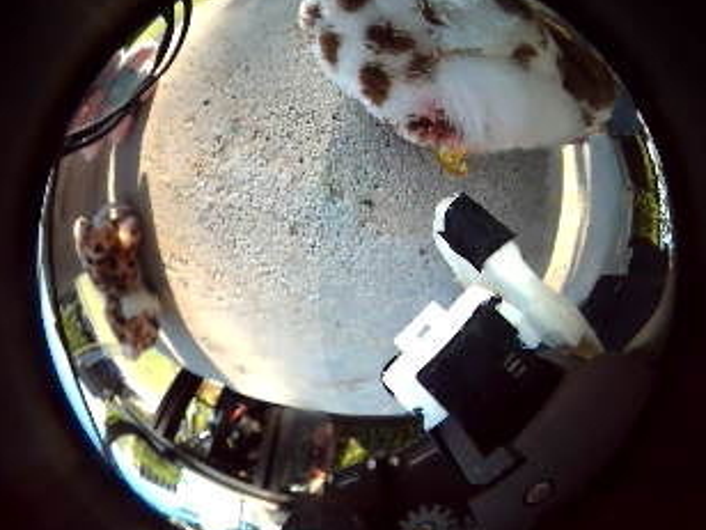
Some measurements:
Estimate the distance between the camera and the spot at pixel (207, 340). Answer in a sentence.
It's about 14.2 cm away.
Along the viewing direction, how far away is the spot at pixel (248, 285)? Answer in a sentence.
It's roughly 10.8 cm from the lens.
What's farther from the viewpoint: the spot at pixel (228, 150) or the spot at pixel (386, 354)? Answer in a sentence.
That would be the spot at pixel (386, 354).
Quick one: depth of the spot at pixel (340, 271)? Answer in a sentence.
The depth is 10.3 cm.
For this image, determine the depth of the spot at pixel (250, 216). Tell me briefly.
Somewhere near 8.8 cm.
